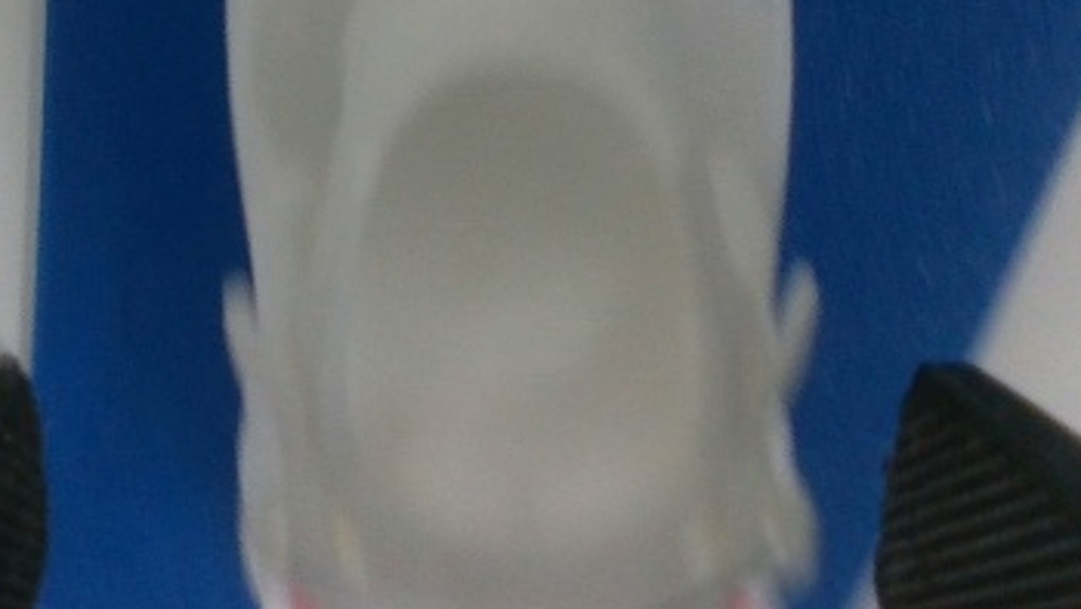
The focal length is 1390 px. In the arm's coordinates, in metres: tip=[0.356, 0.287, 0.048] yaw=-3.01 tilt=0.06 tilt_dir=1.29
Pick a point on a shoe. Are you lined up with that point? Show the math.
Shoe: at (511, 7)
Going straight down, the gripper lands at: (444, 308)
Gap right in the picture ≈ 0.005 m
Gap up in the picture ≈ 0.033 m
Picture right, in the arm's axes = (cos(yaw), sin(yaw)) = (cos(-3.01), sin(-3.01)) = (-0.991, -0.131)
Picture up, in the arm's axes = (-sin(yaw), cos(yaw)) = (0.131, -0.991)
Move = gap right × picture right + gap up × picture up = 0.005 × (-0.991, -0.131) + 0.033 × (0.131, -0.991) = (-0.001, -0.033) m
Target = tip + move = (0.356, 0.287) + (-0.001, -0.033) = (0.355, 0.254) m
Distance to move = √((-0.001)² + (-0.033)²) = 0.033 m
Lined up (within 0.02 m)? 0.033 ≥ 0.02, so no
